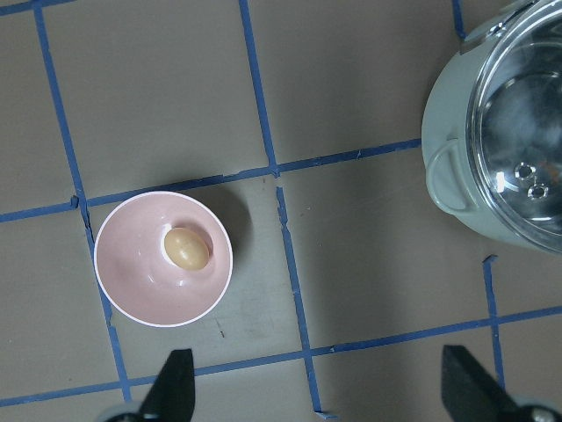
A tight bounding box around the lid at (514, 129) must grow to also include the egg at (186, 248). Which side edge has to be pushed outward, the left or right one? left
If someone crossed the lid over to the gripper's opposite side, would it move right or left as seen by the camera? left
